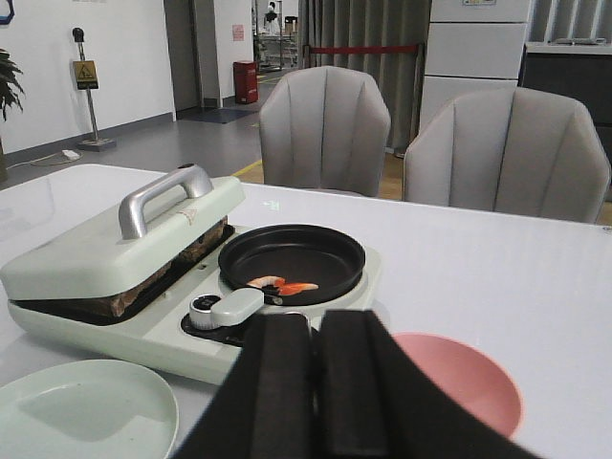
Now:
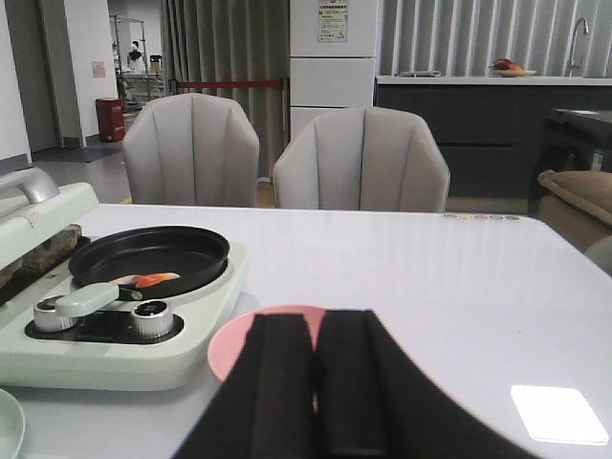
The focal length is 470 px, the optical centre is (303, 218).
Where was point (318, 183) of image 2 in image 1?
[452, 170]
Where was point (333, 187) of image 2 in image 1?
[468, 177]
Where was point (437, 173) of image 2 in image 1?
[595, 171]
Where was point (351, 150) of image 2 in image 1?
[493, 137]
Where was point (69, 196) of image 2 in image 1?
[221, 191]
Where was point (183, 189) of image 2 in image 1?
[310, 164]
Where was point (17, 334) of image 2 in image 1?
[175, 327]
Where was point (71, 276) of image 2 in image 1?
[218, 269]
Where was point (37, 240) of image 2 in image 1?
[194, 236]
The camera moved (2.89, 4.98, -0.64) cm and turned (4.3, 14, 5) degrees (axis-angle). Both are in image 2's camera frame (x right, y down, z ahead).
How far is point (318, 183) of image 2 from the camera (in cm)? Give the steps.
Same point in image 1: (452, 170)
Lens distortion: small
Corrected for the turn = (452, 170) rotated by (-4.3, -14, -5) degrees = (329, 200)
Parallax in y = 200 - 183 = 17 px
Pixels from centre = 200 - 218 = -18 px
Depth = (focal length × move down - pixels from centre × move ahead) / parallax = (470 × 4.98 - (-18) × (-0.64)) / 17 = (2340.6 - 11.52) / 17 = 2329.08 / 17 = 137.0 cm
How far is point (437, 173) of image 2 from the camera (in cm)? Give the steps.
Same point in image 1: (595, 171)
Lens distortion: small
Corrected for the turn = (595, 171) rotated by (-4.3, -14, -5) degrees = (450, 192)
Parallax in y = 192 - 173 = 19 px
Pixels from centre = 192 - 218 = -26 px
Depth = (focal length × move down - pixels from centre × move ahead) / parallax = (470 × 4.98 - (-26) × (-0.64)) / 19 = (2340.6 - 16.64) / 19 = 2323.96 / 19 = 122.3 cm
